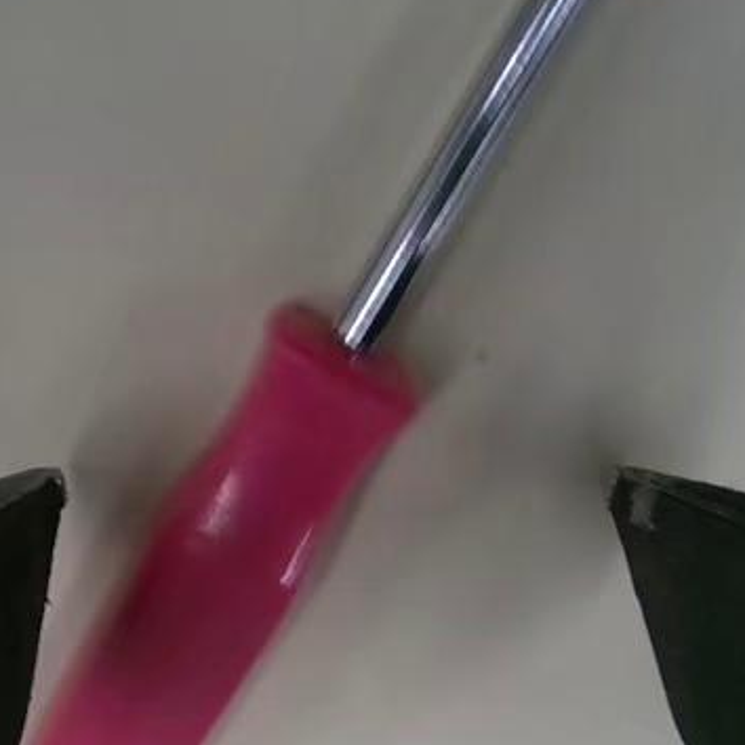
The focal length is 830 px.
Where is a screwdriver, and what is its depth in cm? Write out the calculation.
Location: (327, 400)
Endpoints: (263, 351), (399, 430)
Span in the image = √((399 - 263)² + (430 - 351)²) = 157 px
Real span ≈ 1.8 cm
Depth = focal length · real span / span in the image = 830 · 1.8 / 157 = 9.5 cm
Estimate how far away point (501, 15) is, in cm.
8.0
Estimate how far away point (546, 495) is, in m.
0.102
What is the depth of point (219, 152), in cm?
8.8
